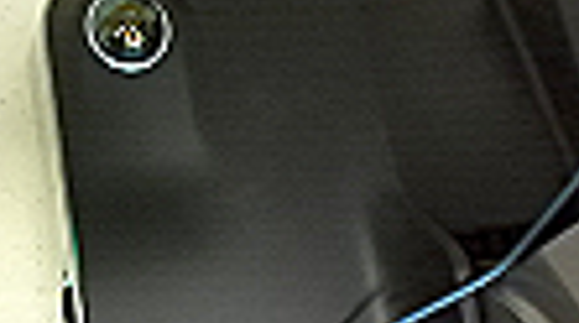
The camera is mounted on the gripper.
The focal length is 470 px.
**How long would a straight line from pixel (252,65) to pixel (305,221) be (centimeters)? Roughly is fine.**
about 11 cm

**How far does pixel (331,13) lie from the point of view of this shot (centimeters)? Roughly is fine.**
about 35 cm

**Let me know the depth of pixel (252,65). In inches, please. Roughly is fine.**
about 13 in

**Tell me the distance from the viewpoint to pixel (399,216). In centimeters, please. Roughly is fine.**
about 33 cm

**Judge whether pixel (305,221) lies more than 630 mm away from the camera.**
nope

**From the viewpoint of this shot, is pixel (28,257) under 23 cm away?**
nope

